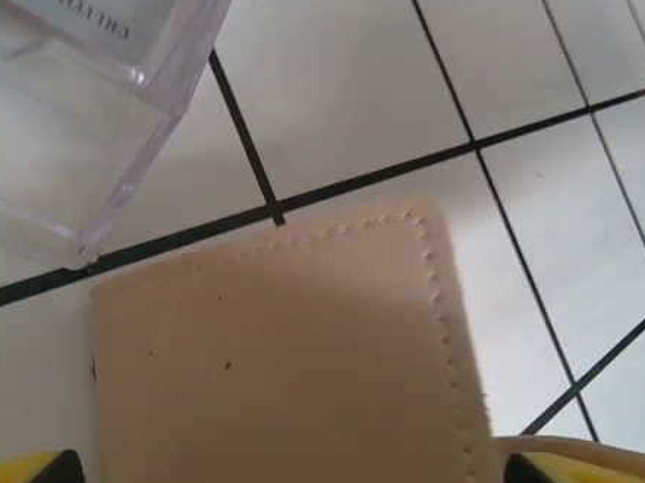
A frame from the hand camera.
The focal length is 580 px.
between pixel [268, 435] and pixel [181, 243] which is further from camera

pixel [181, 243]

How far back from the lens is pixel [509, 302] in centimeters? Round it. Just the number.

21

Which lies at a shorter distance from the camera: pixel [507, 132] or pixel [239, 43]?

pixel [239, 43]

